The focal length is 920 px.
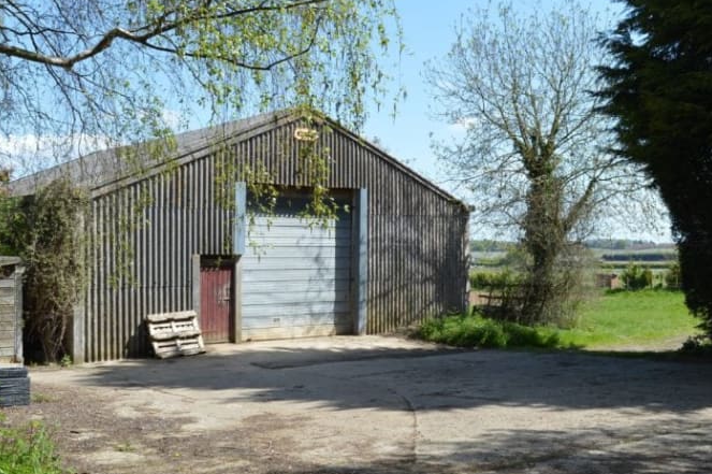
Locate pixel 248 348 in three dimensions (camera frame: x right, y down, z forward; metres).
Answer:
(-2.11, 2.19, 18.00)

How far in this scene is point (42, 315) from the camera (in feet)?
51.9

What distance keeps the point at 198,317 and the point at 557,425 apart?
9713 mm

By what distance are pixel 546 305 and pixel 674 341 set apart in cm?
310

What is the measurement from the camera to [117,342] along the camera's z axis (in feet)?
55.0

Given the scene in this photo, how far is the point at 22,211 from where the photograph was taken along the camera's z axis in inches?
613

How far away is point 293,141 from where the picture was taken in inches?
765

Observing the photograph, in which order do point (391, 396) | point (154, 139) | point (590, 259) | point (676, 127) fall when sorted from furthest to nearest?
point (590, 259), point (676, 127), point (391, 396), point (154, 139)

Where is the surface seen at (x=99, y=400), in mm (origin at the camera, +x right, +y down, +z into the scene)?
(-3361, 2138, 11975)

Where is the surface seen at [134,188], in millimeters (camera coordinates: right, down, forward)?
(-4026, -878, 16718)

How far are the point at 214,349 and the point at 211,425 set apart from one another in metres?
7.69

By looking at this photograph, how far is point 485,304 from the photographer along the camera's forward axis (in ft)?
75.3

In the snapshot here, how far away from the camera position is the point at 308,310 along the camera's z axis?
65.9 feet

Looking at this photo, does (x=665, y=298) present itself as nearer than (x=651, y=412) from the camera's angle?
No

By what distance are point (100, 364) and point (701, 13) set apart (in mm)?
11496

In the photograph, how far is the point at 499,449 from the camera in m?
8.56

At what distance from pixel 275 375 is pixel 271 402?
8.78ft

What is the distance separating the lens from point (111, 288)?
16649 millimetres

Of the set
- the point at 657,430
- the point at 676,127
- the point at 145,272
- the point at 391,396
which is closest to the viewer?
the point at 657,430

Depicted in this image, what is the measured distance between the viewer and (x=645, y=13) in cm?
1567

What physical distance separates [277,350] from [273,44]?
1103cm

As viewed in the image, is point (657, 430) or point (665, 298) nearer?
point (657, 430)
